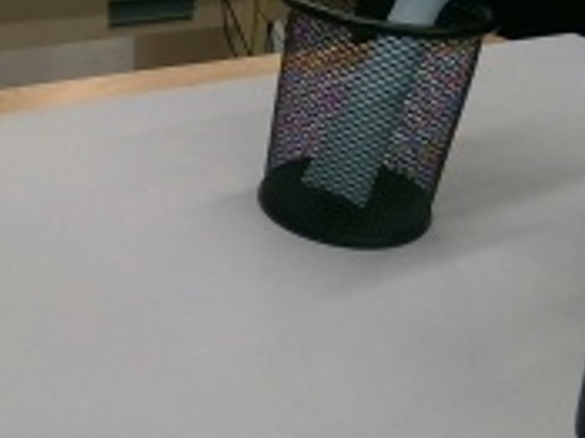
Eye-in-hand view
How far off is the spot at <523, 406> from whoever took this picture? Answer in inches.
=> 10 inches
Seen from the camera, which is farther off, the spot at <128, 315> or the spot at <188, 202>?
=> The spot at <188, 202>
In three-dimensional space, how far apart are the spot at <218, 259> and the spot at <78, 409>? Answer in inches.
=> 4 inches
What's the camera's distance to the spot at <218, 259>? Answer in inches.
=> 12 inches
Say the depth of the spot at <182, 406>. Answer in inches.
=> 9 inches
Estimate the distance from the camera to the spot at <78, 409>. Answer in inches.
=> 9 inches
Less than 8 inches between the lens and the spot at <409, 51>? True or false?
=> False
